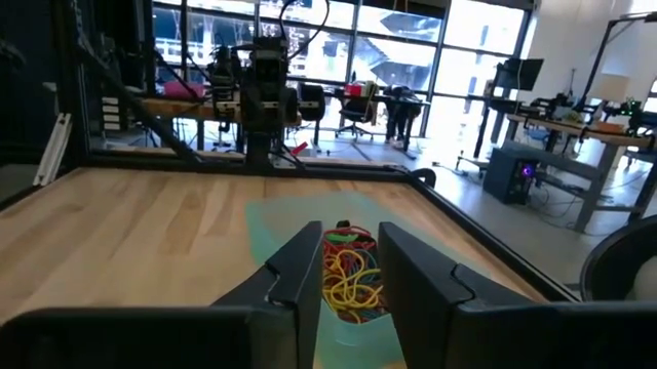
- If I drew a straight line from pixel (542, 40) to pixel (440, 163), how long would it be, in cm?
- 212.4cm.
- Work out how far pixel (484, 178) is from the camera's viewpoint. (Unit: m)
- 3.899m.
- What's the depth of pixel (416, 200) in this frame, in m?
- 0.717m.
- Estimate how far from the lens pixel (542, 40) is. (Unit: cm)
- 440.7cm.
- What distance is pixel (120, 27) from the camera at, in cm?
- 239.4cm.
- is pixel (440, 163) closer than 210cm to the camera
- No.
